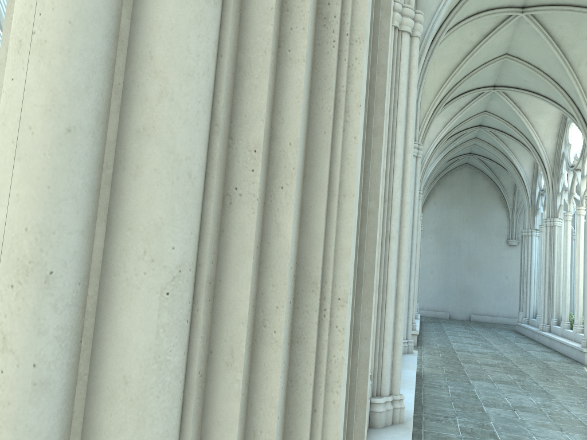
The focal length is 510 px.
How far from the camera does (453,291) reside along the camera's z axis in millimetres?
25062

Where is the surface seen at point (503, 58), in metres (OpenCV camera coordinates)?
(5.57, -4.29, 13.52)

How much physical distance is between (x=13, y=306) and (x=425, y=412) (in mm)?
6374

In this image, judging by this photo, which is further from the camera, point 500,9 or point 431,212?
point 431,212

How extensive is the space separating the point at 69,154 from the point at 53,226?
8 centimetres

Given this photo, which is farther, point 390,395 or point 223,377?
point 390,395

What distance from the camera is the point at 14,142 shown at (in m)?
0.58

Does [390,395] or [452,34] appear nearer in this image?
[390,395]

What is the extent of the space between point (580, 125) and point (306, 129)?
46.8 feet

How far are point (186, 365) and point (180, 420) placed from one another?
70mm

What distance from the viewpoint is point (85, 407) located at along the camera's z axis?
0.62 meters

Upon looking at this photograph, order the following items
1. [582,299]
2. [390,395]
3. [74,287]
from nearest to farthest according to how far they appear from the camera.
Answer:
[74,287] < [390,395] < [582,299]

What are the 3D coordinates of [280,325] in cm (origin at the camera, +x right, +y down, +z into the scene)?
(-2, 15, 71)

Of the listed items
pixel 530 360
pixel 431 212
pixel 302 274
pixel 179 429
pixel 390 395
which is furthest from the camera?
pixel 431 212

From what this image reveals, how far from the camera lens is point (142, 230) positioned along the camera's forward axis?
0.64 metres

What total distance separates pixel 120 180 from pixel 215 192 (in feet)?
0.41

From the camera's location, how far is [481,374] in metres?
9.34

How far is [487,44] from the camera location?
1243 centimetres

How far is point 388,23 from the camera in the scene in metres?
1.23

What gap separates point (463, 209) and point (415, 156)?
1754cm

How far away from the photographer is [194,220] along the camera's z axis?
67 centimetres

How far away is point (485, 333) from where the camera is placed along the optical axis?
60.2 feet

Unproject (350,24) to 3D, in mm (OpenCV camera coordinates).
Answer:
(90, -310, 806)
